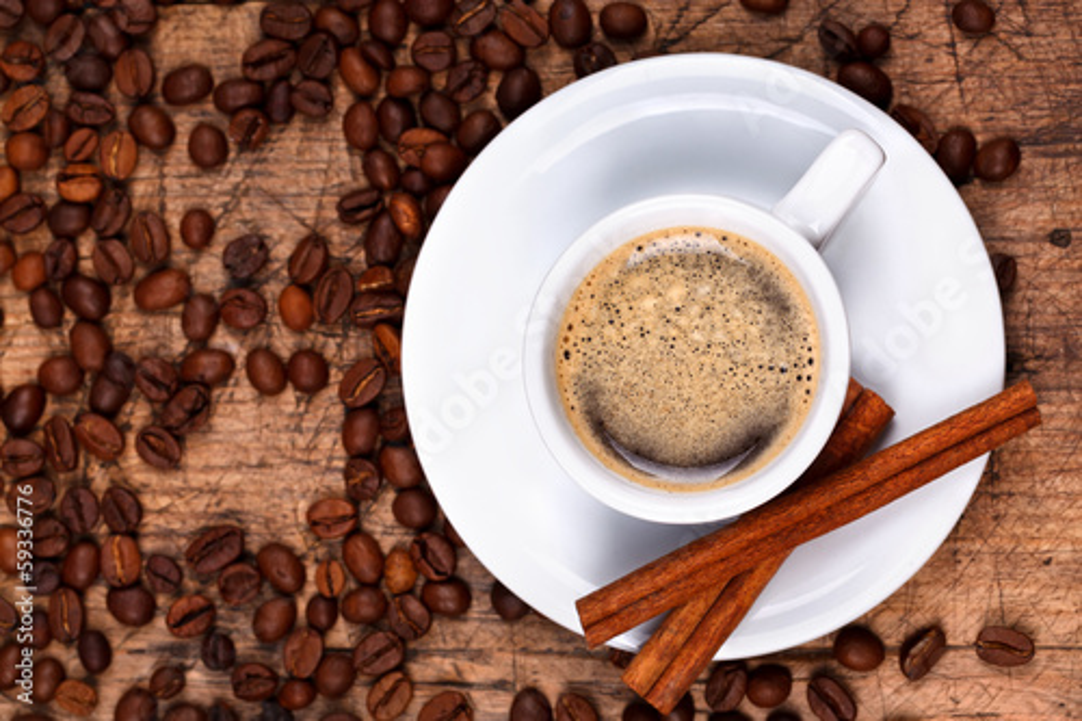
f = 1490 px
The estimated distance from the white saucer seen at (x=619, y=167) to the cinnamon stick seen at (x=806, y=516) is 3 inches.
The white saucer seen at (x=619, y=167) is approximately 5 inches in width.
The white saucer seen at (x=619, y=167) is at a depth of 11 inches.
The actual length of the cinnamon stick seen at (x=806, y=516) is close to 4 inches.
